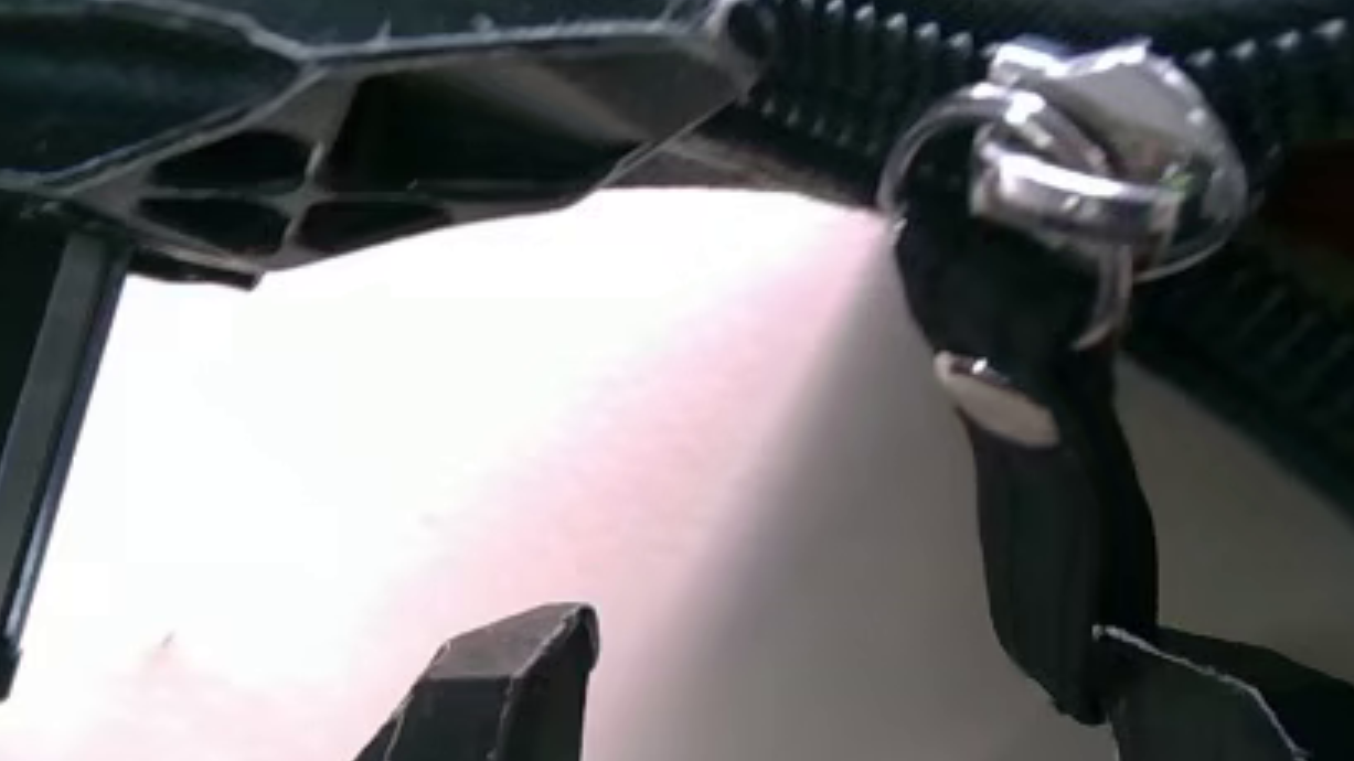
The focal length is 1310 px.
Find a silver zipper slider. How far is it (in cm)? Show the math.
Pixel: (1104, 153)
Edges: (978, 84), (1167, 273)
Size in the image = sqrt((1167 - 978)**2 + (273 - 84)**2) = 267 px
True size ~ 1.6 cm
Depth = focal length * true size / size in the image = 1310 * 1.6 / 267 = 7.9 cm
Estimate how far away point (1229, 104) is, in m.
0.074
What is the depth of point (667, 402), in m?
0.151
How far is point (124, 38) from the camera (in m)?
0.076
